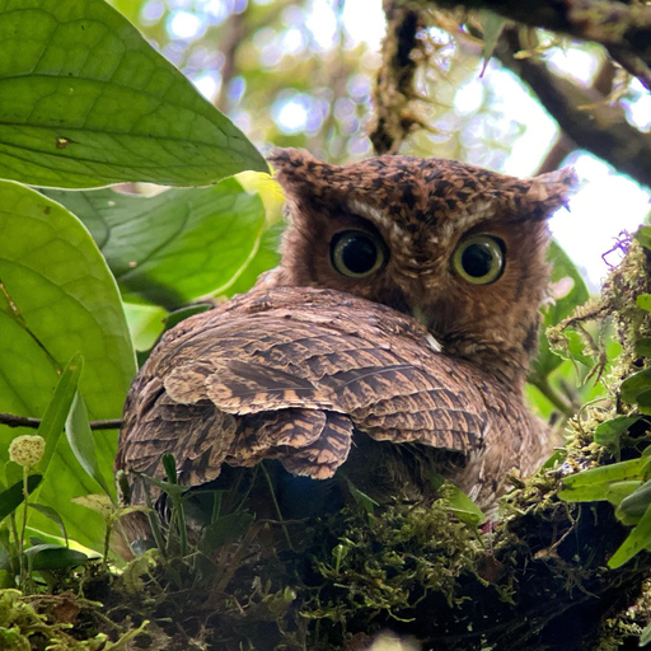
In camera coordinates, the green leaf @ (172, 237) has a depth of 49.5 centimeters.
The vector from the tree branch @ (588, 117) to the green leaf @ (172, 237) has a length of 20.6 centimeters.
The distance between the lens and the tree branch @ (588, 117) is 58.6 centimeters.
